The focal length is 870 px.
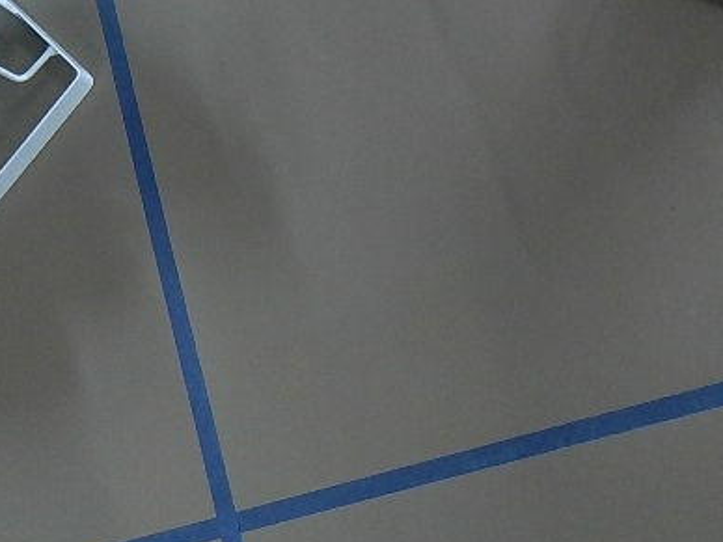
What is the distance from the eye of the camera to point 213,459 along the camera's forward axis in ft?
1.364

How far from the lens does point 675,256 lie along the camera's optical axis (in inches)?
14.92

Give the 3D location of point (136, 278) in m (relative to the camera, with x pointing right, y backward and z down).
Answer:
(-0.113, -0.436, 0.004)

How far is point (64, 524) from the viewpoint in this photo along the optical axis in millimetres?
430

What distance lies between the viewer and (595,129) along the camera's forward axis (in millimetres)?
393

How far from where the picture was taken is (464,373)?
39.3 centimetres

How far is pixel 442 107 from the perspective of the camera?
0.410 metres

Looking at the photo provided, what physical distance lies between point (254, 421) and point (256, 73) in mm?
173

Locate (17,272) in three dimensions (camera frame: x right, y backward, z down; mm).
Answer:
(-180, -452, 1)

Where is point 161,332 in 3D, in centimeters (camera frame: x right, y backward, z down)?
(-10.0, -43.0, 3.1)

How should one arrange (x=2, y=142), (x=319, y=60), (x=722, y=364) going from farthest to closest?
(x=2, y=142)
(x=319, y=60)
(x=722, y=364)

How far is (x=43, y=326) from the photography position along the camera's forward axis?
44.5 cm

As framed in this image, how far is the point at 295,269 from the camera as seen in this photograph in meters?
0.418

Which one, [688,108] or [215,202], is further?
[215,202]

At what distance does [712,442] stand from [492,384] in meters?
0.094

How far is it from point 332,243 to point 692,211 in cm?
16.2

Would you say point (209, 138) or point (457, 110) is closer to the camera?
point (457, 110)

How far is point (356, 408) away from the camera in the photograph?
15.86 inches

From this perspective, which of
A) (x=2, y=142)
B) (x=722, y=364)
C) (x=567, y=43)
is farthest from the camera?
(x=2, y=142)

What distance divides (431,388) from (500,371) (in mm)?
32

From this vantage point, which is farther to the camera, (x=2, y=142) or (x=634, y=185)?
(x=2, y=142)

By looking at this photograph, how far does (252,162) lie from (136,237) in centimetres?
7.1

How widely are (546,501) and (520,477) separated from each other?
1.5 cm
